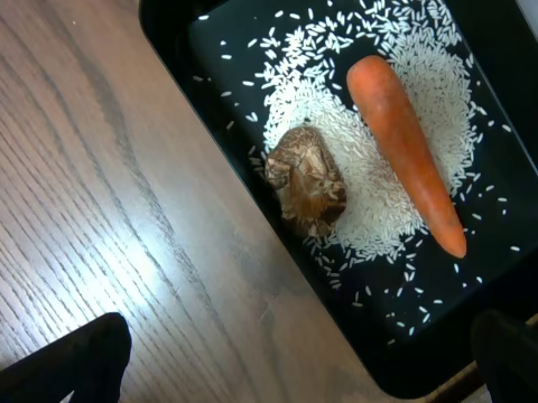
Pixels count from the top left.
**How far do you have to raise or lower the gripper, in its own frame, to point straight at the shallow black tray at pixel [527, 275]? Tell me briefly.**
The gripper should go 0.083 m down.

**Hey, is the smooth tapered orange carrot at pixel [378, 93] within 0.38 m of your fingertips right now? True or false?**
True

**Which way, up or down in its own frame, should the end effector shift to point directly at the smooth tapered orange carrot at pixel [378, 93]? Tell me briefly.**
Shift up.

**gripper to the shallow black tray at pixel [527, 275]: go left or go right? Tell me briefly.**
Right, as far as I can tell.

